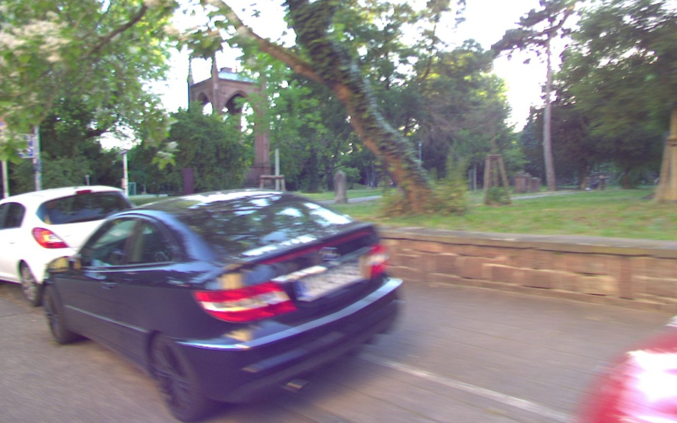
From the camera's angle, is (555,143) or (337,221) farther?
(555,143)

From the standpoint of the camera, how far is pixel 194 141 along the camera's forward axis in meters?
32.0

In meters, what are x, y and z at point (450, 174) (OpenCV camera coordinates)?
(2.41, -0.78, 11.00)

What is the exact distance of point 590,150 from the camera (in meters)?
42.1

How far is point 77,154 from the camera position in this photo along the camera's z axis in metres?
26.5

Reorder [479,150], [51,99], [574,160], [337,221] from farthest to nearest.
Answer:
[574,160], [479,150], [51,99], [337,221]

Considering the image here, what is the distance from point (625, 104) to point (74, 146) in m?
25.4

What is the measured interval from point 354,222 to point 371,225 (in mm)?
250

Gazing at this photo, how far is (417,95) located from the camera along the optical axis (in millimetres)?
27733

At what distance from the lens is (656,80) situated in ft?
43.8

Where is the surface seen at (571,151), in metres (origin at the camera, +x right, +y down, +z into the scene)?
(19.73, -4.95, 43.01)

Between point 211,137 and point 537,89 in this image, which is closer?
point 211,137

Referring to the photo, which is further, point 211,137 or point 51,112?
point 211,137

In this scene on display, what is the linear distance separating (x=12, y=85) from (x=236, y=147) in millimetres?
24396

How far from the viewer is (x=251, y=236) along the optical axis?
3.37 meters

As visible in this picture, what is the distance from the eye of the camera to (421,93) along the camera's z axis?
2915 centimetres

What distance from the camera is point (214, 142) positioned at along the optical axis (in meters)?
33.0

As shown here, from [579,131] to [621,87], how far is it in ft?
106

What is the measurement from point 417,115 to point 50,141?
19.4 metres

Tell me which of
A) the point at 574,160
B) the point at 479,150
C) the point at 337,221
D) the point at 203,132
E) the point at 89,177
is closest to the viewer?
the point at 337,221

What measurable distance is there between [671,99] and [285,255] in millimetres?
12181

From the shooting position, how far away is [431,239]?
21.0 feet

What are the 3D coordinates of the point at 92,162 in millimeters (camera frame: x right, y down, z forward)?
(-12874, -2522, 27073)
